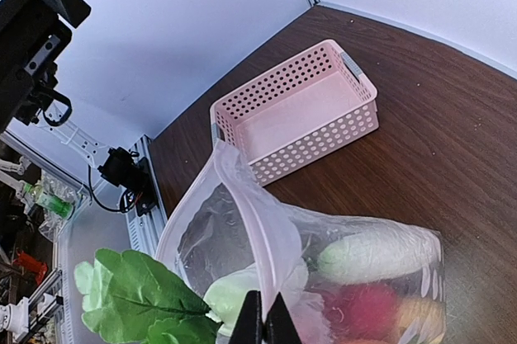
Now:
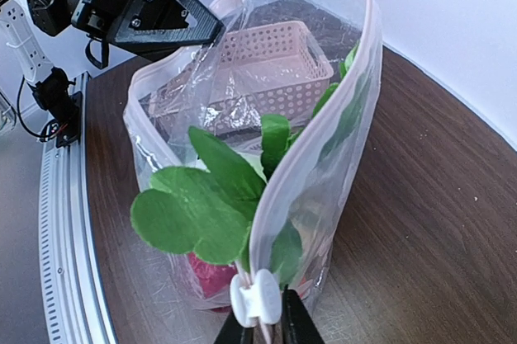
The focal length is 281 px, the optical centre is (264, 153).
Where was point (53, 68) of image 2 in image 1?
[110, 150]
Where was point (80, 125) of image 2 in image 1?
[154, 190]
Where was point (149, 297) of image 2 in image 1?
hidden
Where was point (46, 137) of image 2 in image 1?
[126, 208]
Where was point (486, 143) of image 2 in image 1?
out of view
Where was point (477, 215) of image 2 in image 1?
out of view
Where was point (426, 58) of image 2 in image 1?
[461, 36]
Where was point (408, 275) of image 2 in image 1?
[483, 274]
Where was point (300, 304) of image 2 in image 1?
on the gripper
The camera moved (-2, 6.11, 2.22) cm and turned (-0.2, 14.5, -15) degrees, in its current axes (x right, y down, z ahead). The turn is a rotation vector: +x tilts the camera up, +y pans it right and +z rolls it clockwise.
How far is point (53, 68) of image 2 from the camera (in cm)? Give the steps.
In image 1: (110, 150)
Lens distortion: too large to triangulate
Depth ≈ 46.7 cm
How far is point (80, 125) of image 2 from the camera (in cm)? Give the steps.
In image 1: (154, 190)
Lens distortion: too large to triangulate
Depth ≈ 55.2 cm
